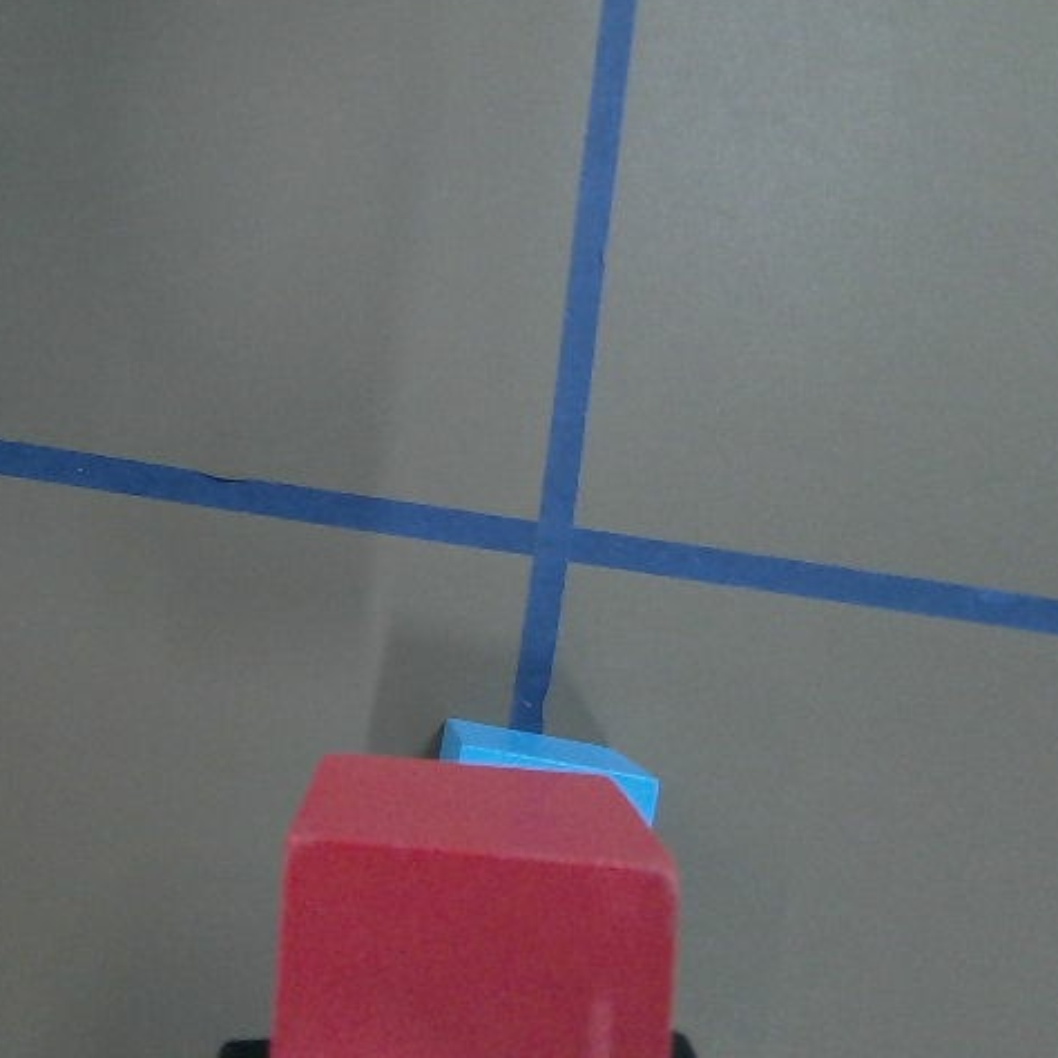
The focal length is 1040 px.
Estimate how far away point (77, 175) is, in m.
0.302
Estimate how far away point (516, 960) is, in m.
0.132
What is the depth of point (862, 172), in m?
0.299
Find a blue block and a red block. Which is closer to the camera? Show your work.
Blue block: at (474, 744), depth ≈ 26.0 cm
Red block: at (478, 911), depth ≈ 13.2 cm
Comparison: 13.2 < 26.0
Answer: red block
